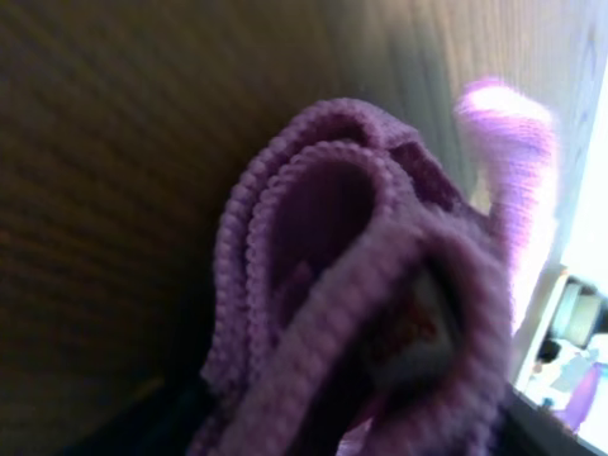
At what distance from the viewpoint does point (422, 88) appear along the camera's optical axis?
0.427 feet

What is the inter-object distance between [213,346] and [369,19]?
3.25 inches

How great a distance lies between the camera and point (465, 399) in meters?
0.062

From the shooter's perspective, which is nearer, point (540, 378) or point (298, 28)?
point (298, 28)

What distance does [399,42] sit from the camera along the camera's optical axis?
11.2cm

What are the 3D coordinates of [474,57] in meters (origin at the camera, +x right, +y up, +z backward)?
(0.066, 0.065, -0.153)

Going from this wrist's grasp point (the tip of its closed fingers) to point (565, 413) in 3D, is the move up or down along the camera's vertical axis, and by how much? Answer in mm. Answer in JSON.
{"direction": "down", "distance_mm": 696}

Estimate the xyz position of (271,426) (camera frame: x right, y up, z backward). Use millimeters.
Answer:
(-5, -31, -64)

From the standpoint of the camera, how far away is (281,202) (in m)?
0.079

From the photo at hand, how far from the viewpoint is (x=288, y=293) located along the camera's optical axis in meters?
0.082

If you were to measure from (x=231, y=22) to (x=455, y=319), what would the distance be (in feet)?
0.208

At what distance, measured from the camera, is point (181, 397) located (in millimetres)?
74

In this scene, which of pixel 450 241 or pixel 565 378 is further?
pixel 565 378

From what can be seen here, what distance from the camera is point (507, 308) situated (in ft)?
0.216

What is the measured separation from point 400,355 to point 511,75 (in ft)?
0.581

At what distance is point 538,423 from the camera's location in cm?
6.0

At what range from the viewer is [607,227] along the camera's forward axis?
0.846 m

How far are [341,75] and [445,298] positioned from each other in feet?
0.193

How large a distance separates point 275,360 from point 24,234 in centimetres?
4.1

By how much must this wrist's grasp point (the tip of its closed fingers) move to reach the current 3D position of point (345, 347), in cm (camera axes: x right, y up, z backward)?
(0.1, 1.5, 2.9)

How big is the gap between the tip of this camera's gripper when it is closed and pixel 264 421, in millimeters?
33

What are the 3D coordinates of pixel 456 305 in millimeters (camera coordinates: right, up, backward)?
(26, -13, -67)

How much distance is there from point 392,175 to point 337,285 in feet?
0.076

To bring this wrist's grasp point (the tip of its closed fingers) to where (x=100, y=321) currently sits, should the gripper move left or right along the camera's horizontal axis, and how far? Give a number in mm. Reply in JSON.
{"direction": "left", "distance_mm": 40}
